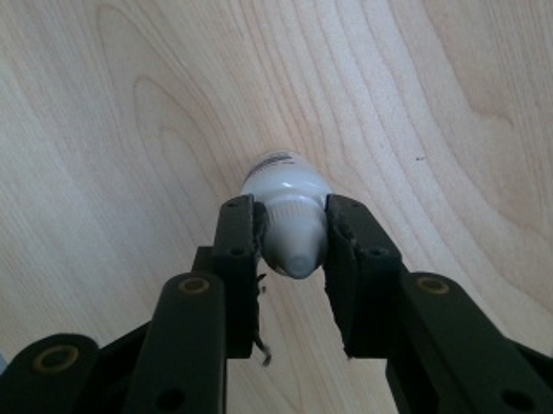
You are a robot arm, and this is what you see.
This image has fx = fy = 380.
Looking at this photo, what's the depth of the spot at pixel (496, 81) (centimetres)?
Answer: 14.8 cm
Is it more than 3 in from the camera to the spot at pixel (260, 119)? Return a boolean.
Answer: True
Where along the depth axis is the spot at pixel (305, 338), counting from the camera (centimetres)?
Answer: 17.6 cm
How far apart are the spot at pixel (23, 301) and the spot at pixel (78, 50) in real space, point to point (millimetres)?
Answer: 115 mm
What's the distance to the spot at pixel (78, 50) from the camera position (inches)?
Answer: 5.6 in
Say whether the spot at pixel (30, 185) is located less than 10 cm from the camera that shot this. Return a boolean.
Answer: False
